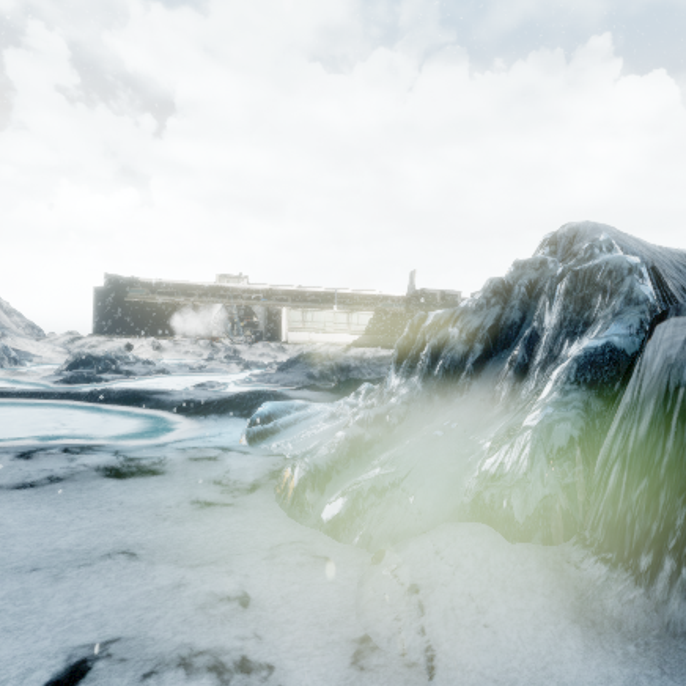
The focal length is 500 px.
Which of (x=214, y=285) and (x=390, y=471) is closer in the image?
(x=390, y=471)

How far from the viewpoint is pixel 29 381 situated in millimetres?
21993

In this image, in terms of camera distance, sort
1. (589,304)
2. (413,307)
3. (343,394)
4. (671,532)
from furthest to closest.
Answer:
(413,307), (343,394), (589,304), (671,532)

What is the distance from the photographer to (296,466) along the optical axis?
7661mm

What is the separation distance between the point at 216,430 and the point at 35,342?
81.4 ft

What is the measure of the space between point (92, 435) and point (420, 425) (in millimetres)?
9920

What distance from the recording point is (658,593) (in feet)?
12.0

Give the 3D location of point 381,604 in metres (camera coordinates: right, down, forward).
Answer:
(0.39, 2.56, 4.76)

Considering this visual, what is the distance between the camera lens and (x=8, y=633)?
4.58 meters

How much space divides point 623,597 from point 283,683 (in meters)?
2.82

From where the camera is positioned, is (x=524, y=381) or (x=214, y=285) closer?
(x=524, y=381)

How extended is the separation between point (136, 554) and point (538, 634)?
4.65m

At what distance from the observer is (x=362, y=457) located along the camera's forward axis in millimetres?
7453

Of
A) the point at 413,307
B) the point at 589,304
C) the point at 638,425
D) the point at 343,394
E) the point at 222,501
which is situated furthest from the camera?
the point at 413,307

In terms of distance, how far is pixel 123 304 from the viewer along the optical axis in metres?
40.4

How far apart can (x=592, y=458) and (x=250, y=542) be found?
4.35 metres

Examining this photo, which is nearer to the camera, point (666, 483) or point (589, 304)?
point (666, 483)

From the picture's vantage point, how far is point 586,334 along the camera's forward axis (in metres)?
5.99

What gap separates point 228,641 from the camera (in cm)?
430

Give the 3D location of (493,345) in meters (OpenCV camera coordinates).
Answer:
(2.48, 0.05, 8.00)

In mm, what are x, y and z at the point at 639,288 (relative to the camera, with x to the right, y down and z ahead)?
(3534, -637, 5661)

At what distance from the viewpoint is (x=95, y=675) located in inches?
153

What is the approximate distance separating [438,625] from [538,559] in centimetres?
123
